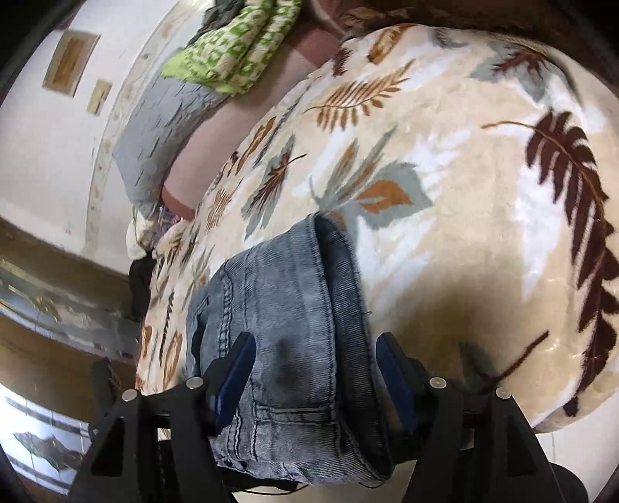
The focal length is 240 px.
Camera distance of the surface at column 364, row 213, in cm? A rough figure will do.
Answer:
17 cm.
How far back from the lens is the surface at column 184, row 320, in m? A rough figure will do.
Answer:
0.43 m.
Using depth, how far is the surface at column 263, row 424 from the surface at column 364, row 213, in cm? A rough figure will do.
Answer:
17 cm.
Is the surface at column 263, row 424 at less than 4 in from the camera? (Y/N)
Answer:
N.
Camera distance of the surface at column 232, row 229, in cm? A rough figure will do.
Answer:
38 cm.
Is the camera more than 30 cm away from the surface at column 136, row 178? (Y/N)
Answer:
Y.
